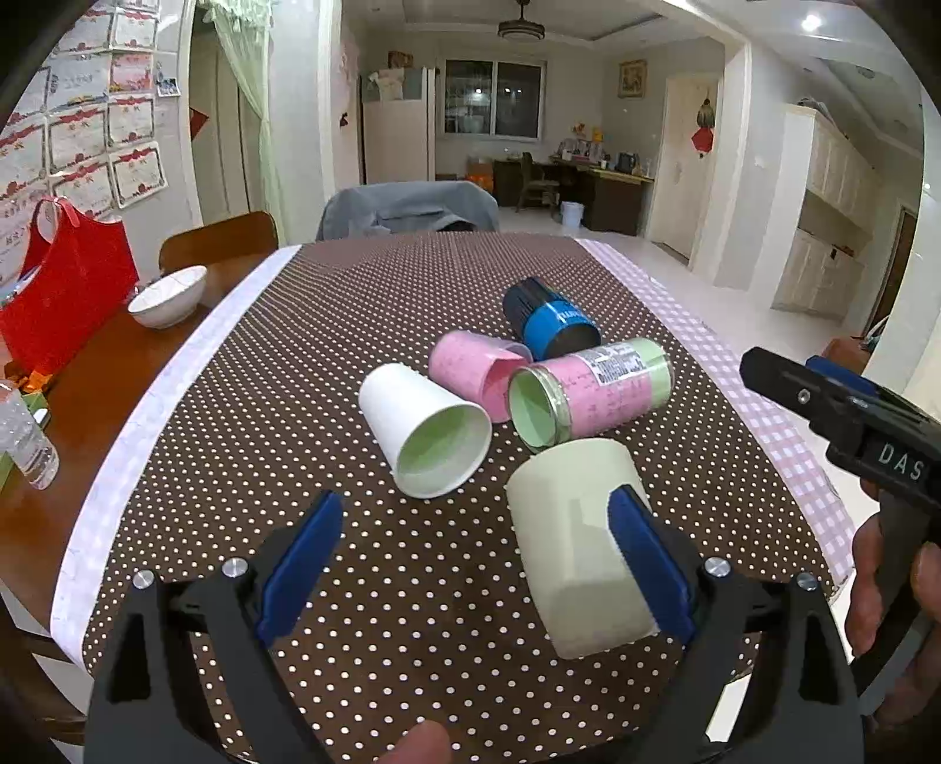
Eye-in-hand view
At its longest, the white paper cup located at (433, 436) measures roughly 4 inches.
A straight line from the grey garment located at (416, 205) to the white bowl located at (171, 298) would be 27 inches long.
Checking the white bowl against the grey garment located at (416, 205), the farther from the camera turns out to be the grey garment.
